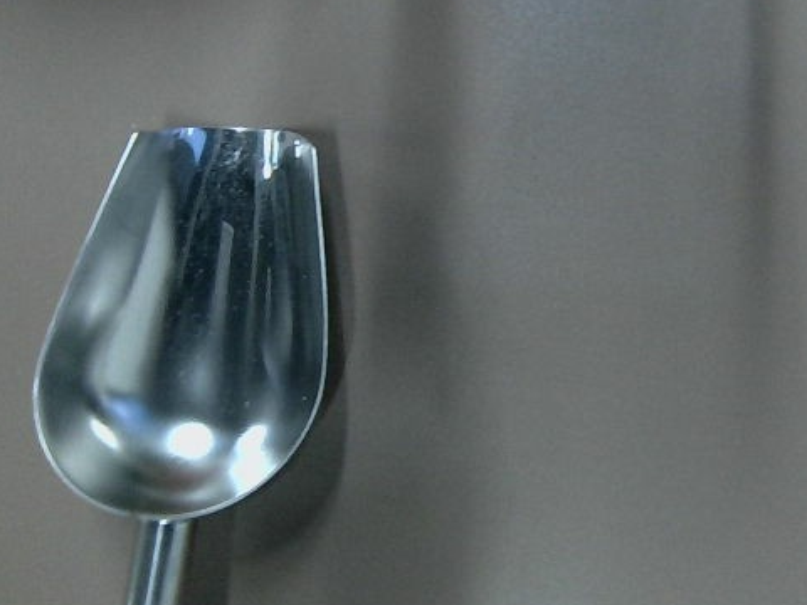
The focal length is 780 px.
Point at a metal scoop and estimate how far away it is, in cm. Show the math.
Position in the image: (179, 373)
Edge pixels: (46, 342), (297, 445)
Apparent size = √((297 - 46)² + (445 - 342)²) = 271 px
Real size ≈ 9.3 cm
Depth = focal length × real size / apparent size = 780 × 9.3 / 271 = 26.8 cm
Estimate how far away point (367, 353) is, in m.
0.297
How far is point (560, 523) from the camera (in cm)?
28.9
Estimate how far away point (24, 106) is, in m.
0.311
